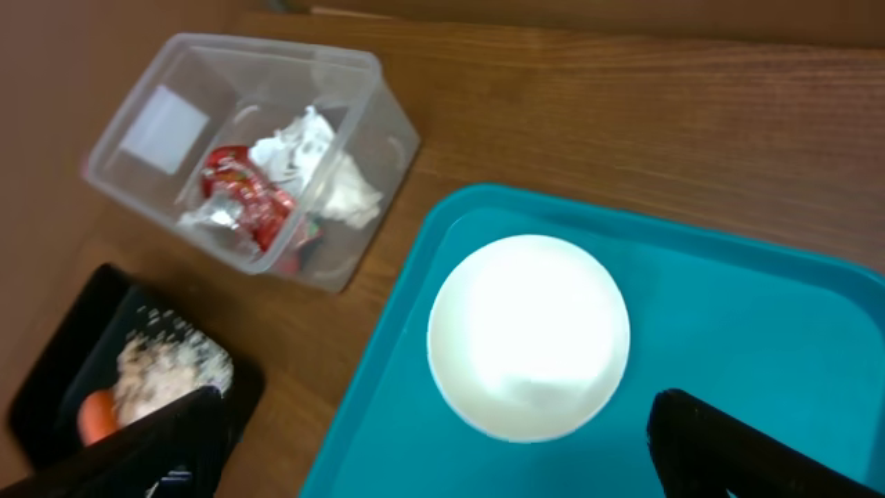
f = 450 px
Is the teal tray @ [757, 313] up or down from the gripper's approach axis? down
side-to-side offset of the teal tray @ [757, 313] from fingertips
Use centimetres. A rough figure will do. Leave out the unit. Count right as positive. 18
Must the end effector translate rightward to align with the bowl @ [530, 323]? Yes.
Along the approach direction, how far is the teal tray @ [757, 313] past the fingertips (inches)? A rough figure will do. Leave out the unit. 6
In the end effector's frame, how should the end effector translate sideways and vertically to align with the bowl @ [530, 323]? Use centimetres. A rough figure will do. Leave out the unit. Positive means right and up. [6, -9]
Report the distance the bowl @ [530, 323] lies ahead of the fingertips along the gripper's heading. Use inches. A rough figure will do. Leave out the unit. 6
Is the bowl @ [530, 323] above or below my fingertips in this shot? Above.
